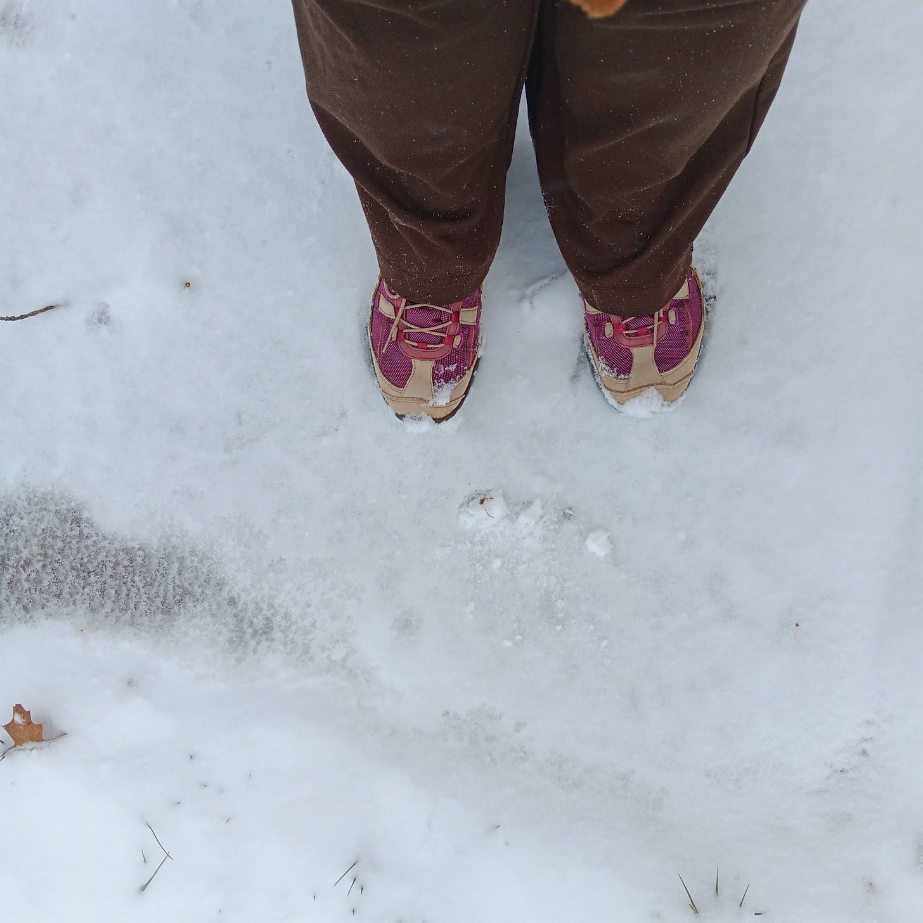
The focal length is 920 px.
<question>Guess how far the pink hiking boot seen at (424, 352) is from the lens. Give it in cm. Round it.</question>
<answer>80 centimetres.</answer>
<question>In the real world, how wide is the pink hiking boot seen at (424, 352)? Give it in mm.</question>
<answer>96 millimetres.</answer>
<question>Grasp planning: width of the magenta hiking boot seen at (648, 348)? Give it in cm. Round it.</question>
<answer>11 centimetres.</answer>
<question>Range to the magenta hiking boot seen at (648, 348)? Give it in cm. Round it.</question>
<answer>79 centimetres.</answer>
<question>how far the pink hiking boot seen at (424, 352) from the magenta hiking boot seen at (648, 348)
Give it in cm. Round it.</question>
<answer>19 centimetres.</answer>
